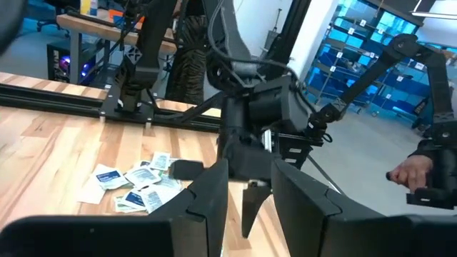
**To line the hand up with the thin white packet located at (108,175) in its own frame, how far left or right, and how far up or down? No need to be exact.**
23 centimeters to the left and 16 centimeters down.

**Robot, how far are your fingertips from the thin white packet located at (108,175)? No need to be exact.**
38 centimeters.

